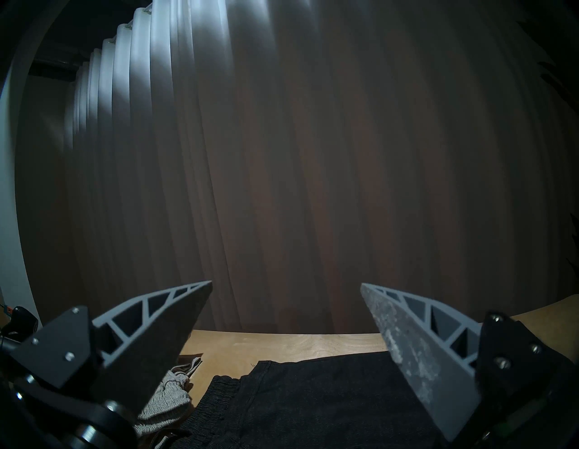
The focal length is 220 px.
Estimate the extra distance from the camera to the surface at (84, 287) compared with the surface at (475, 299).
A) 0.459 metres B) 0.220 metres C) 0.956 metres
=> C) 0.956 metres
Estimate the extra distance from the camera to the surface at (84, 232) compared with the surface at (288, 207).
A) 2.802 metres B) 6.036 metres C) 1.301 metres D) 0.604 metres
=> D) 0.604 metres
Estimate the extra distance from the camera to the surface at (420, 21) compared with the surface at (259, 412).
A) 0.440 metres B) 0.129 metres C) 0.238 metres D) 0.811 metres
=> A) 0.440 metres
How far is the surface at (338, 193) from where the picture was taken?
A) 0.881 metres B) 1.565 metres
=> A) 0.881 metres
